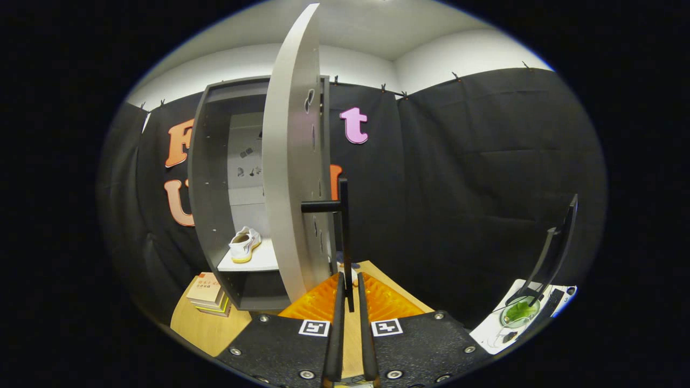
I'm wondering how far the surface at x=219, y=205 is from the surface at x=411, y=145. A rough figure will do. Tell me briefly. roughly 120 centimeters
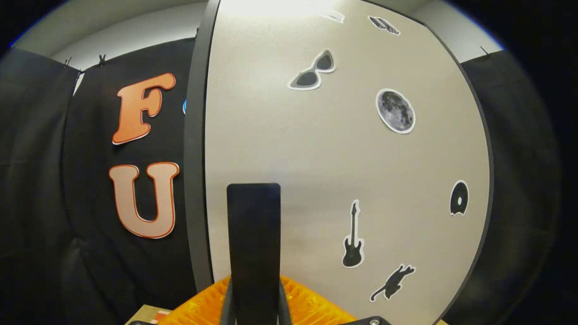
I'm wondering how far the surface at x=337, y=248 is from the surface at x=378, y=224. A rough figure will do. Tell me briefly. roughly 4 centimeters
